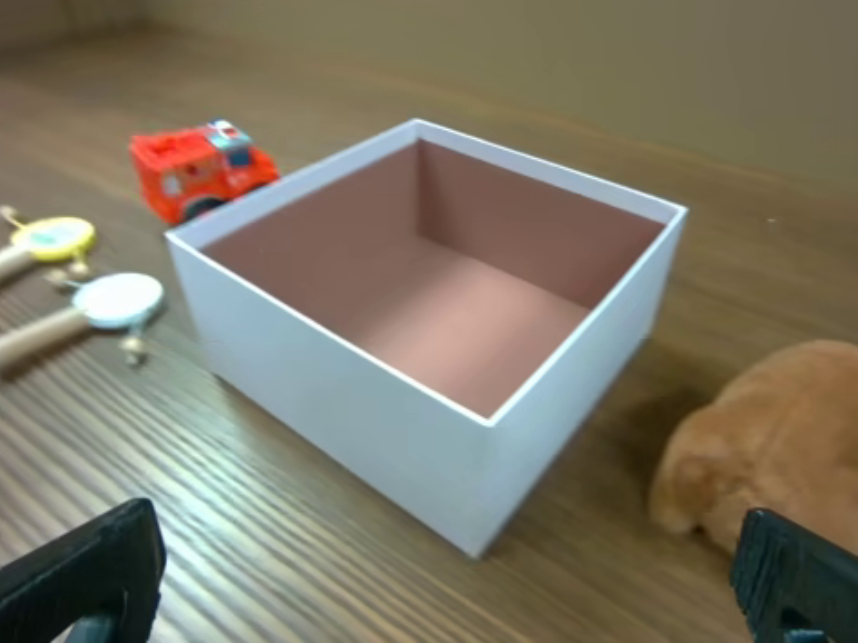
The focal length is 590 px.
If the gripper traveled in a straight line from the camera to each object, which trip would be longer, the red toy truck or the brown plush? Format: JSON
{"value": "the red toy truck"}

Which way should the gripper move sideways to back away from the brown plush, right or left, from the camera's view? Format: JSON
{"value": "left"}

If I poke the brown plush on its right side, will it slide toward the centre of the photo? Format: JSON
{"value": "yes"}

Dragging the red toy truck to the right in the image: toward the centre or away from the centre? Format: JSON
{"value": "toward the centre"}

If you pan a magnifier downward starting at the photo's top edge, which of the red toy truck or the brown plush does it pass over first? Format: JSON
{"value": "the red toy truck"}

